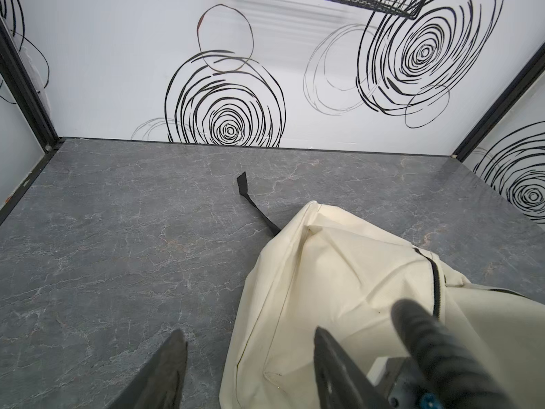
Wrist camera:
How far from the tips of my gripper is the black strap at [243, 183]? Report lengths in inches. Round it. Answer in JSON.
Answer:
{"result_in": 17}
